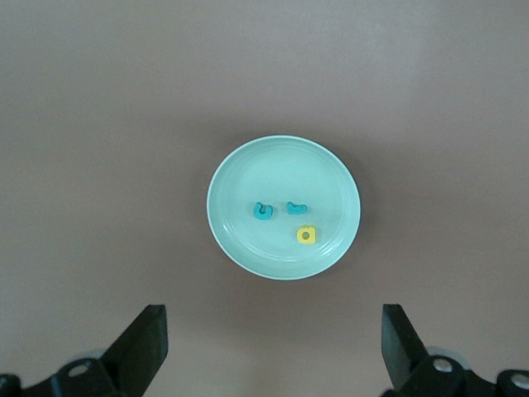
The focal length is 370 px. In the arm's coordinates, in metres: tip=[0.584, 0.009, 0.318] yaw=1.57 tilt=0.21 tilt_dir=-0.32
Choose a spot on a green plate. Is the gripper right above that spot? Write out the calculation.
Green plate: pixel (228, 217)
Spot straight below the gripper: (307, 151)
Error right in the image: about -0.106 m
Error up in the image: about -0.090 m
Image right, in the arm's axes = (cos(yaw), sin(yaw)) = (cos(1.57), sin(1.57)) = (0.001, 1.000)
Image up, in the arm's axes = (-sin(yaw), cos(yaw)) = (-1.000, 0.001)
Move = error right * image right + error up * image up = -0.106 * (0.001, 1.000) + (-0.090) * (-1.000, 0.001) = (0.090, -0.106) m
New position = tip + move = (0.584, 0.009) + (0.090, -0.106) = (0.674, -0.097) m
Distance to move = sqrt(0.090^2 + (-0.106)^2) = 0.139 m
Lined up (within 0.02 m)? 0.139 >= 0.02, so no
